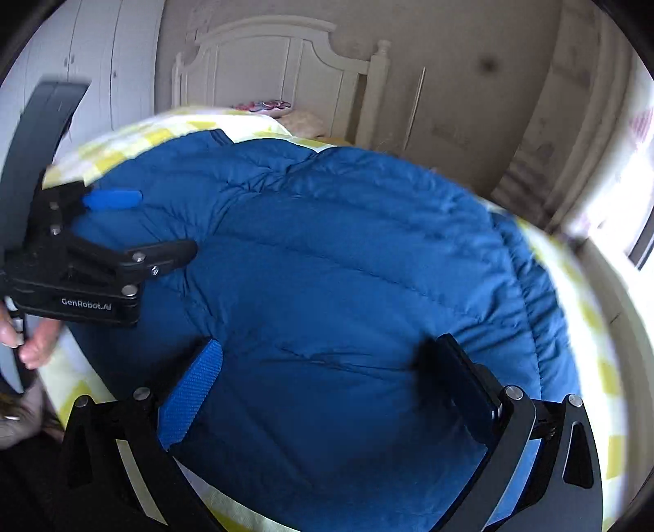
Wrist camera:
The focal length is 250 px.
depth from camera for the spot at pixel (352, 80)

Depth: 35.8 inches.

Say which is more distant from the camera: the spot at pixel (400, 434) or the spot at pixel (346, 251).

The spot at pixel (346, 251) is further.

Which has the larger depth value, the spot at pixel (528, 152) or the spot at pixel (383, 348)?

It's the spot at pixel (528, 152).

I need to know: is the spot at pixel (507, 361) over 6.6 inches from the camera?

No

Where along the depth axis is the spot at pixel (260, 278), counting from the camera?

Approximately 5.2 inches.

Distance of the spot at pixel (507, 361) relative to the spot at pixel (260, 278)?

Around 5.7 inches, point to point.

